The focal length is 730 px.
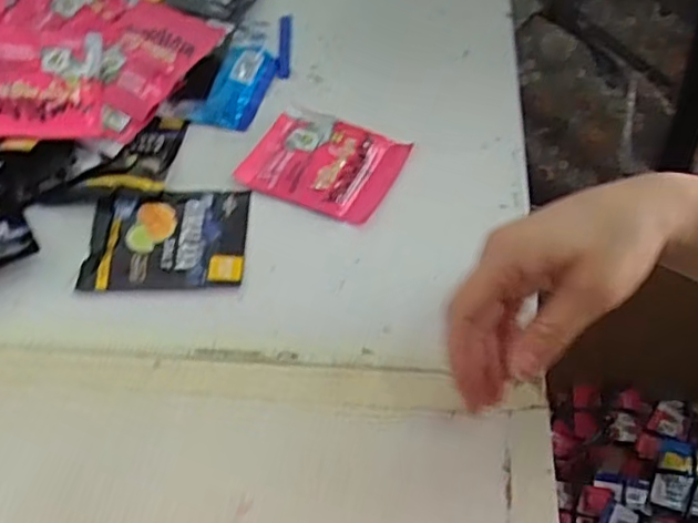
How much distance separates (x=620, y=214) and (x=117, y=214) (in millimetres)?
330

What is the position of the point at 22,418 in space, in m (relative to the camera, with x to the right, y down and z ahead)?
(-0.184, 0.089, 0.412)

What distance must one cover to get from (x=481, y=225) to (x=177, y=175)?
21.8cm

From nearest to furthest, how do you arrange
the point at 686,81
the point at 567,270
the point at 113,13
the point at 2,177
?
the point at 567,270 < the point at 2,177 < the point at 113,13 < the point at 686,81

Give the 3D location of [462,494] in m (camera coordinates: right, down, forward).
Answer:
(0.060, 0.123, 0.384)

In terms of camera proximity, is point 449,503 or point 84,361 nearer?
point 449,503

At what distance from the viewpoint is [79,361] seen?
1.445 feet

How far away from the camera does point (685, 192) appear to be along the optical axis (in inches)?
13.97

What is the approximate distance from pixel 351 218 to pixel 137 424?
0.642 feet

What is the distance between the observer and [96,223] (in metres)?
0.505

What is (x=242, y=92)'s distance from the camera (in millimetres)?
582

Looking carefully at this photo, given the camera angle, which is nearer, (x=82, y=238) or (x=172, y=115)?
(x=82, y=238)

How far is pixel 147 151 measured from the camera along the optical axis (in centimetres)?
54.9

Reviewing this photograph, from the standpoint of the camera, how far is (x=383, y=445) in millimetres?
403

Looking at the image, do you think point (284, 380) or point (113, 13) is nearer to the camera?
point (284, 380)

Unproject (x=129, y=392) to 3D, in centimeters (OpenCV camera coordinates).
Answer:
(-12.8, 7.7, 42.6)

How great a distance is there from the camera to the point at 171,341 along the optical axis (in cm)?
44.7

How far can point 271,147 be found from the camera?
0.552 m

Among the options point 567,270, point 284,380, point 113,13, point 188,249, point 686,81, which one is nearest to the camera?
point 567,270

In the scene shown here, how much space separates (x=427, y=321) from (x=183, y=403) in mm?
153

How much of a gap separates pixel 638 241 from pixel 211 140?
0.334 meters

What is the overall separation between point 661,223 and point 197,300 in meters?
0.275

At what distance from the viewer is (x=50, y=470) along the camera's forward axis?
1.278 ft
